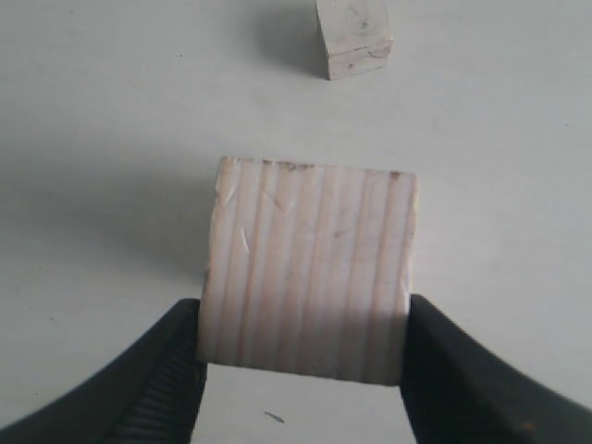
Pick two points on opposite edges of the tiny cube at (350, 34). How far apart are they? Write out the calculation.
True span ≈ 3.9 cm
Edges: (322, 40), (390, 28)
Span in pixels = sqrt((390 - 322)^2 + (40 - 28)^2) = 69 px
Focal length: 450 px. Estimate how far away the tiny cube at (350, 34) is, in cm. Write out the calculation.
Distance = focal length * true span / span in pixels = 450 * 3.9 / 69 = 25.4 cm
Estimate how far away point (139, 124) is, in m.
0.32
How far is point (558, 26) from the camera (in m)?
0.30
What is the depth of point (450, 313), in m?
0.29
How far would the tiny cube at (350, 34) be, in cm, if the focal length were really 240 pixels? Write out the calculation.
Distance = focal length * true span / span in pixels = 240 * 3.9 / 69 = 13.6 cm
